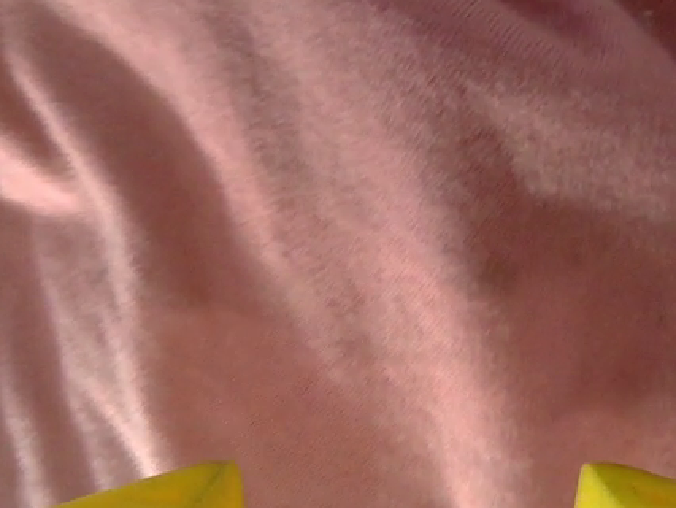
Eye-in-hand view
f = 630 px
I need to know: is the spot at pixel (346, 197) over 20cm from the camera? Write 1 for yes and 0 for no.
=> 0
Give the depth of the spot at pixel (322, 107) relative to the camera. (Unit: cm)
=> 8.9cm
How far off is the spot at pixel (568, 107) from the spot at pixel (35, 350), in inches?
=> 4.6in
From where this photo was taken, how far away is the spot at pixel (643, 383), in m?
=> 0.094m
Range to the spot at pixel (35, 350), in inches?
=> 5.4in
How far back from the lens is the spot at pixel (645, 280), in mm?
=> 88mm
